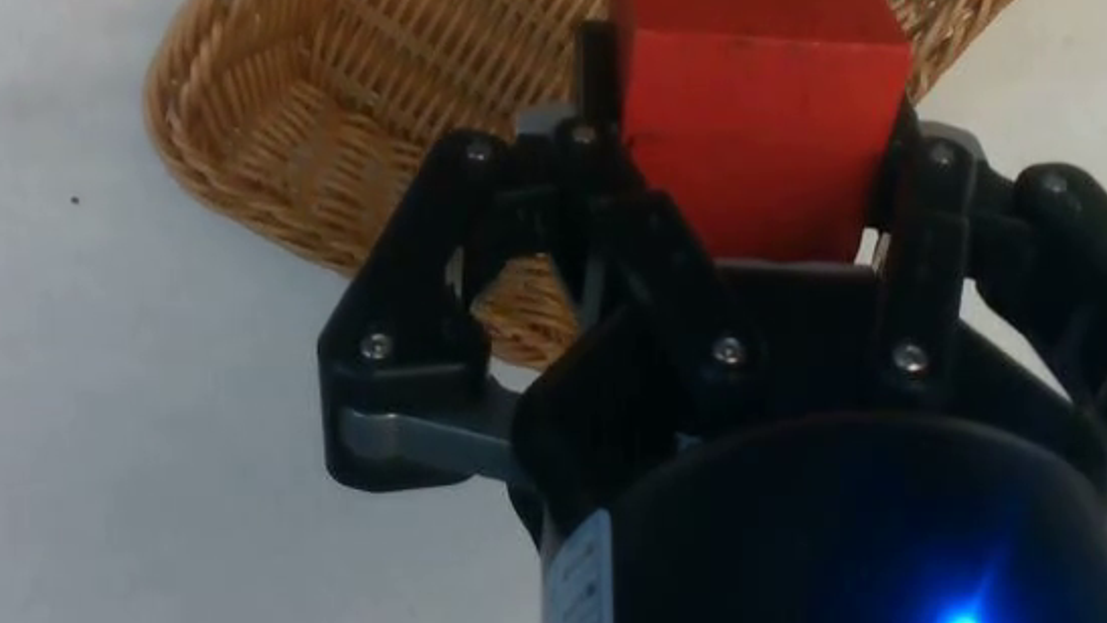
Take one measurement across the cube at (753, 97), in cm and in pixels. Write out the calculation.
Actual size ~ 4.4 cm
Edges: (618, 89), (899, 106)
Apparent size = sqrt((899 - 618)**2 + (106 - 89)**2) = 282 px
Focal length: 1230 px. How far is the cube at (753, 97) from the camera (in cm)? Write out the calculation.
Distance from the camera = focal length * actual size / apparent size = 1230 * 4.4 / 282 = 19.2 cm
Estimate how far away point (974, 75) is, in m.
0.426
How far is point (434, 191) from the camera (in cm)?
17.8
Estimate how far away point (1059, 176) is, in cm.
18.3
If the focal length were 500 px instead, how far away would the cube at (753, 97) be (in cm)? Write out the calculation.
Distance from the camera = focal length * actual size / apparent size = 500 * 4.4 / 282 = 7.8 cm
